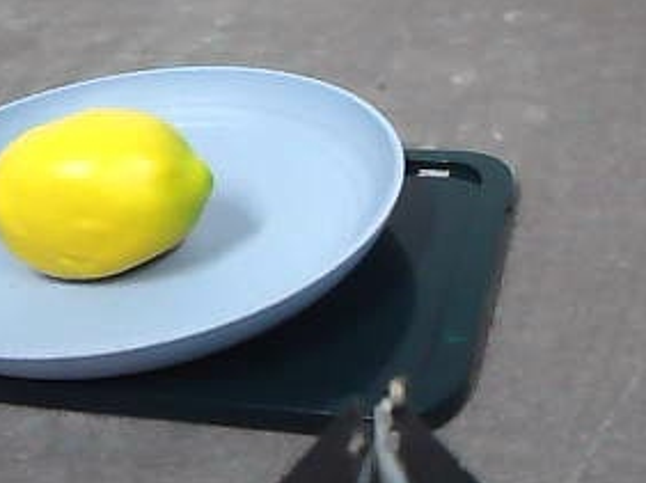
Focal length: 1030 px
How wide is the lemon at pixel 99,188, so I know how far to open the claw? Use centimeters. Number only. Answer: 7.0
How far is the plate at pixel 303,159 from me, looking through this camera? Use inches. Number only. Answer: 16.3
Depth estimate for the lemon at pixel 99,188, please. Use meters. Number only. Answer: 0.338
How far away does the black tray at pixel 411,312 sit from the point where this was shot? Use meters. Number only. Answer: 0.344
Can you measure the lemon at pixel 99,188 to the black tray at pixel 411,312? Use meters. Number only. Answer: 0.110
